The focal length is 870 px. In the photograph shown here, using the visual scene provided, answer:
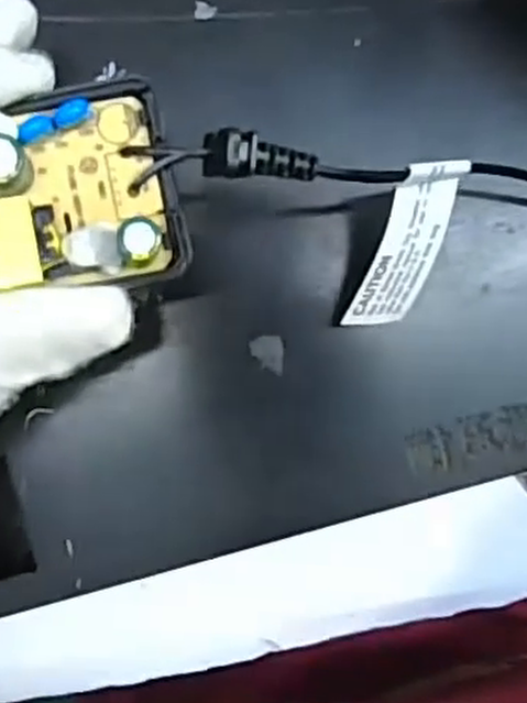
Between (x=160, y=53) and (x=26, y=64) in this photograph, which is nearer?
(x=26, y=64)

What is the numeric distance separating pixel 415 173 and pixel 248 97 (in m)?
0.055

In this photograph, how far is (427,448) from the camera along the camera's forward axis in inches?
8.99

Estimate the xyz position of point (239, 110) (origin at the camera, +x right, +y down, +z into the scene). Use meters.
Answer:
(-0.006, -0.062, 0.222)

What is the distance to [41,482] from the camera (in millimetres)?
222

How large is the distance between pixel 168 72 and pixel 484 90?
8.2 cm

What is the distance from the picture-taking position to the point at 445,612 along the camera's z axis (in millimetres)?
288

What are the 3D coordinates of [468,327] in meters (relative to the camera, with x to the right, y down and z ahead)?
(0.052, -0.006, 0.228)

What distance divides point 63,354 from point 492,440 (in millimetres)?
119

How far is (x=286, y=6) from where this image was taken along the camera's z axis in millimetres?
224

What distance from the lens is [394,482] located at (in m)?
0.228

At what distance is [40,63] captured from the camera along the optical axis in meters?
0.164

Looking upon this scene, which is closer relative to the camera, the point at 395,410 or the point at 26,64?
the point at 26,64

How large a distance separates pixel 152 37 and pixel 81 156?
0.065 meters

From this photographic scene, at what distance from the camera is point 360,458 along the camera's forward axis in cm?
22.8

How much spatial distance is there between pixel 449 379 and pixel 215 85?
0.316 feet

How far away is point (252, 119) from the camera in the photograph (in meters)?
0.223

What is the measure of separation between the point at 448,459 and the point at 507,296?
45mm

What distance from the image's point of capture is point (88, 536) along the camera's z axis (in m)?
0.224

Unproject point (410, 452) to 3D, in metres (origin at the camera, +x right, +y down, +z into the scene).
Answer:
(0.038, 0.026, 0.228)

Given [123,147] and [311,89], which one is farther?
[311,89]
